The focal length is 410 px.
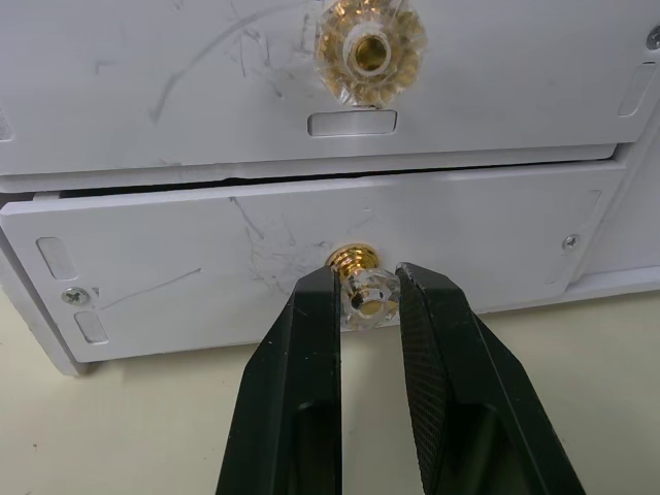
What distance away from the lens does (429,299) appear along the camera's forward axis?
76 millimetres

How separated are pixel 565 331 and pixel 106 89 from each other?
0.15 metres

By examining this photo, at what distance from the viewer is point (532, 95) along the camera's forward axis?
0.287 ft

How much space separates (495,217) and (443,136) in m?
0.03

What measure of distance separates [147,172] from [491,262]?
0.293 feet

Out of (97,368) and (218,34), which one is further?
(97,368)

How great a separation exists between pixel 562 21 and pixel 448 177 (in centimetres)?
3.8

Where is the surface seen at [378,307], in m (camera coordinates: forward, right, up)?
(0.097, 0.012, -0.015)

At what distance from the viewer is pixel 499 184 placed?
96 millimetres

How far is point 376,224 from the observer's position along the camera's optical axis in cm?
9.8

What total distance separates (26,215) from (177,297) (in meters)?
0.04

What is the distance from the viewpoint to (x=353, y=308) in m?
0.10

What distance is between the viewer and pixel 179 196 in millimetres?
87

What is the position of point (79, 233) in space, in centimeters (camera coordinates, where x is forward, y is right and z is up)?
(8.7, -5.5, 0.3)

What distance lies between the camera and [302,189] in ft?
0.30

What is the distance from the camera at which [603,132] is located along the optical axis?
9.6 centimetres

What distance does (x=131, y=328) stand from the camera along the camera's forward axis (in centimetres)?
10.7

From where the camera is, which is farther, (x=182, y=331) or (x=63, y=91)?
(x=182, y=331)

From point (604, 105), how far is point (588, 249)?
46 millimetres

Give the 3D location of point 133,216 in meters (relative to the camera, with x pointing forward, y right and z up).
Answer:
(0.087, -0.042, 0.006)
